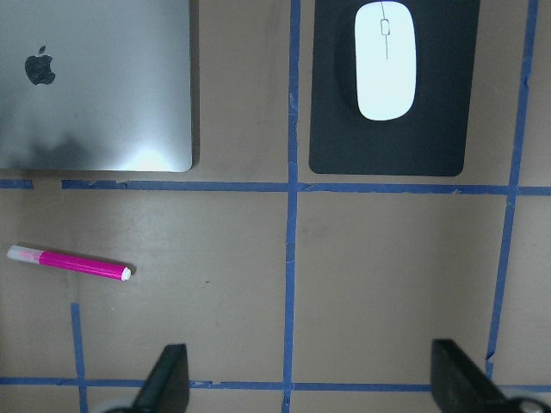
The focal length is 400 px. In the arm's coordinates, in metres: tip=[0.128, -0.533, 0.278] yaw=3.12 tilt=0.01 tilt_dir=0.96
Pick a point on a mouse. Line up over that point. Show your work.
Mouse: at (383, 23)
Going straight down, the gripper lands at: (290, 227)
Gap right in the picture ≈ 0.091 m
Gap up in the picture ≈ 0.202 m
Picture right, in the arm's axes = (cos(yaw), sin(yaw)) = (cos(3.12), sin(3.12)) = (-1.000, 0.022)
Picture up, in the arm's axes = (-sin(yaw), cos(yaw)) = (-0.022, -1.000)
Move = gap right × picture right + gap up × picture up = 0.091 × (-1.000, 0.022) + 0.202 × (-0.022, -1.000) = (-0.095, -0.200) m
New position = tip + move = (0.128, -0.533) + (-0.095, -0.200) = (0.033, -0.733) m
Length of the move = √((-0.095)² + (-0.200)²) = 0.221 m
Lined up before moving (within 0.02 m)? 0.221 ≥ 0.02, so no
